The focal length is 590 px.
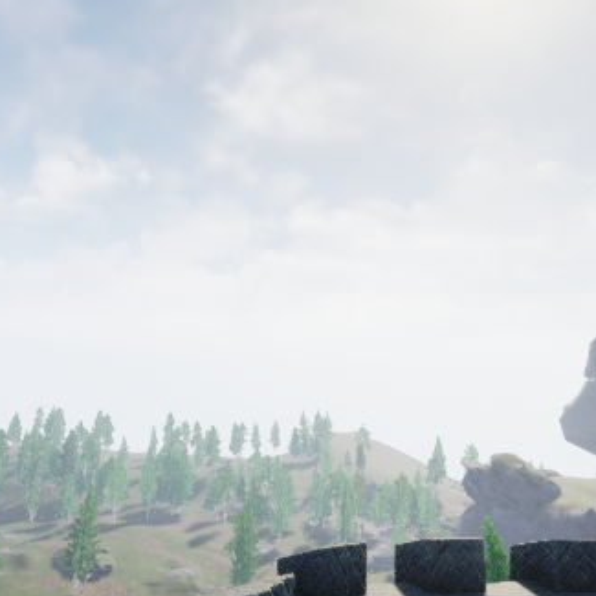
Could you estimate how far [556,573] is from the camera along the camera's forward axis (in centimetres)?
1421

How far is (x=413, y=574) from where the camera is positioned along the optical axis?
44.8 feet

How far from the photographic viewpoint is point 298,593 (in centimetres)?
1221

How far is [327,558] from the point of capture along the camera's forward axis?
12035 millimetres
